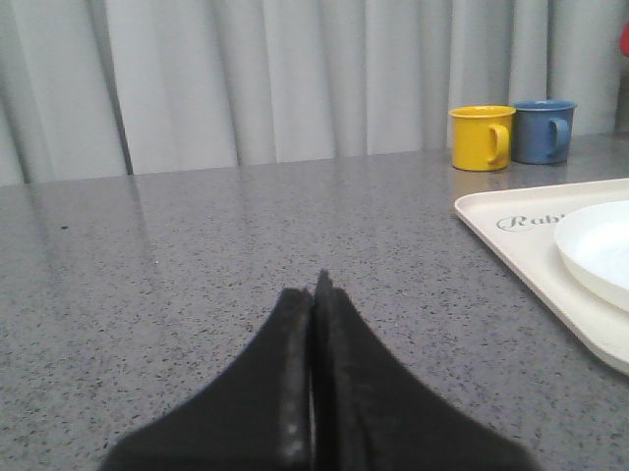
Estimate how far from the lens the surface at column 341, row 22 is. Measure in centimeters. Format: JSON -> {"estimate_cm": 65.7}
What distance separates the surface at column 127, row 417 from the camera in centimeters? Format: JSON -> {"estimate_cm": 23.6}
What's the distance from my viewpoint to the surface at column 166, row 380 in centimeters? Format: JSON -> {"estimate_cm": 26.0}
